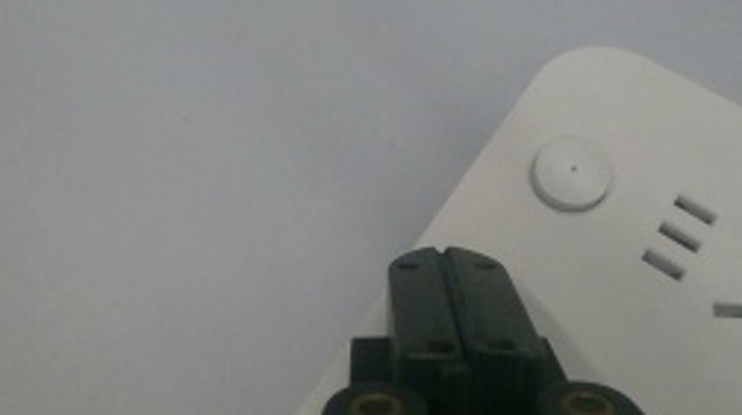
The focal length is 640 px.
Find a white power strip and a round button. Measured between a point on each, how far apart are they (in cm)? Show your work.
White power strip: pixel (666, 222), depth: about 11.6 cm
Round button: pixel (572, 169), depth: about 11.9 cm
Offset across the image: about 1.9 cm
Depth offset = 11.9 - 11.6 = 0.3 cm
Straight-line distance = sqrt(offset across the image^2 + depth offset^2) = sqrt(1.9^2 + 0.3^2) = 1.9 cm
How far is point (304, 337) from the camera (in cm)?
14.4
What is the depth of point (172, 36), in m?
0.168
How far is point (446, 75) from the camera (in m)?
0.164
